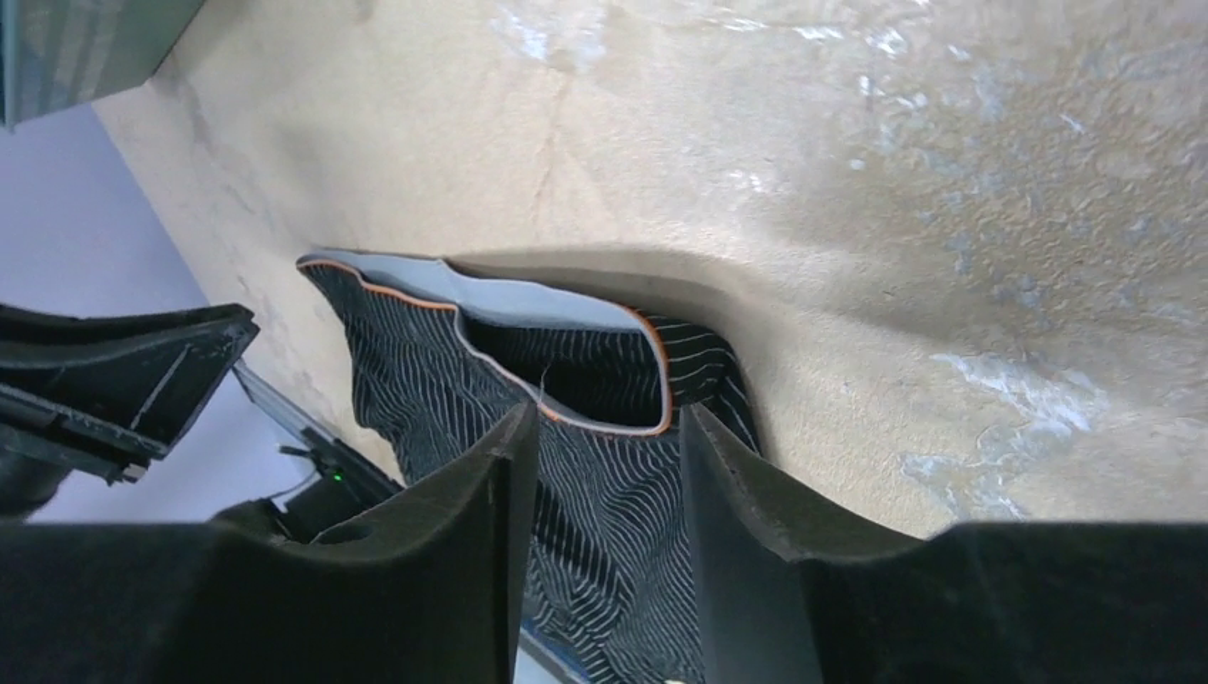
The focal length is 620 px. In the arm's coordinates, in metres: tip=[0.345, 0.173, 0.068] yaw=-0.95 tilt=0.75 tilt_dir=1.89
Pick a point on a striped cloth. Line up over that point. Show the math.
Striped cloth: pixel (610, 602)
Where the gripper would land: (731, 318)
Gap right in the image ≈ -0.045 m
Gap up in the image ≈ -0.209 m
Image right, in the arm's axes = (cos(yaw), sin(yaw)) = (cos(-0.95), sin(-0.95)) = (0.582, -0.813)
Image up, in the arm's axes = (-sin(yaw), cos(yaw)) = (0.813, 0.582)
Move = gap right · image right + gap up · image up = -0.045 · (0.582, -0.813) + (-0.209) · (0.813, 0.582) = (-0.196, -0.085) m
New position = tip + move = (0.345, 0.173) + (-0.196, -0.085) = (0.149, 0.088) m
Distance to move = √((-0.196)² + (-0.085)²) = 0.214 m
Already lined up (within 0.02 m)? 0.214 ≥ 0.02, so no
